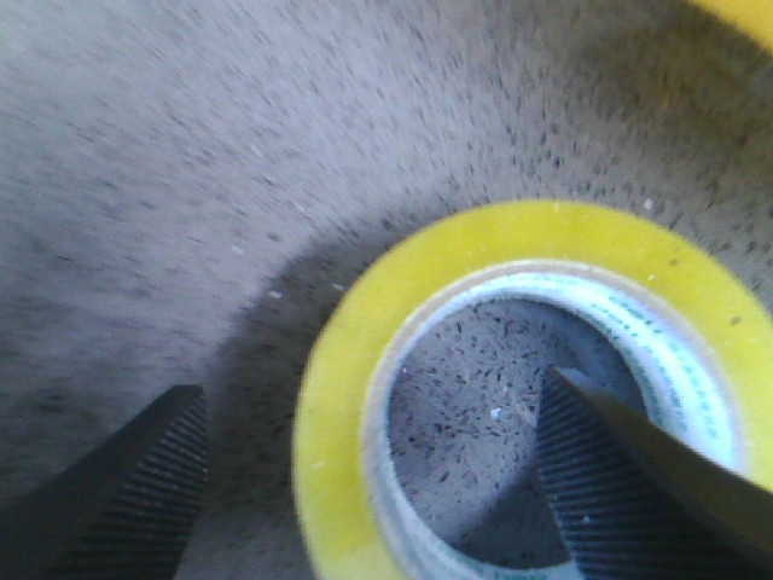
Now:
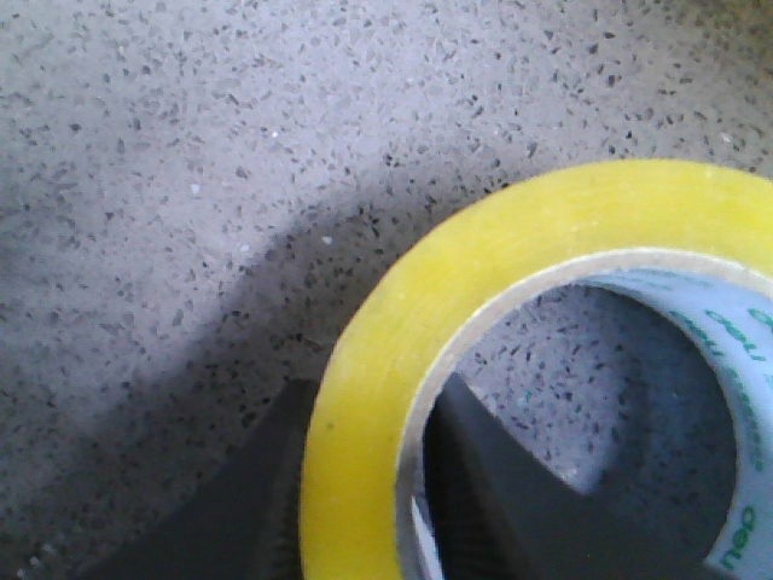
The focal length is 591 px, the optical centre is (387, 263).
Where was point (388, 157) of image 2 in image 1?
[384, 222]
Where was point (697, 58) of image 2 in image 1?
[625, 141]
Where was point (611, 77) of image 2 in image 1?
[557, 161]
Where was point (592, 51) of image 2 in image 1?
[542, 141]
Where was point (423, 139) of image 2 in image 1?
[411, 208]
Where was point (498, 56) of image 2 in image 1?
[468, 143]
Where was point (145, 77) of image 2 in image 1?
[200, 166]
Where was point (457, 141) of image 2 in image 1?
[438, 209]
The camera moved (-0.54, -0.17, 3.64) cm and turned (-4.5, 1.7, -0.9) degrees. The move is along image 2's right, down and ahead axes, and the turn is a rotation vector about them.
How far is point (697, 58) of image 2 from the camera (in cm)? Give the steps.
In image 1: (625, 141)
Lens distortion: small
Without the rotation = (625, 141) rotated by (4.5, -1.7, 0.9) degrees = (611, 97)
Parallax in x = 611 - 697 = -86 px
Pixels from centre = 611 - 387 = 224 px
Depth = (focal length * move right - pixels from centre * move ahead) / parallax = (591 * (-0.54) - 224 * 3.64) / (-86) = (-319.14 - 815.36) / (-86) = -1134.5 / (-86) = 13.2 cm
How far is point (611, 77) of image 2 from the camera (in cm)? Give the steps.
In image 1: (557, 161)
Lens distortion: small
Without the rotation = (557, 161) rotated by (4.5, -1.7, 0.9) degrees = (543, 116)
Parallax in x = 543 - 611 = -68 px
Pixels from centre = 543 - 387 = 156 px
Depth = (focal length * move right - pixels from centre * move ahead) / parallax = (591 * (-0.54) - 156 * 3.64) / (-68) = (-319.14 - 567.84) / (-68) = -886.98 / (-68) = 13.0 cm
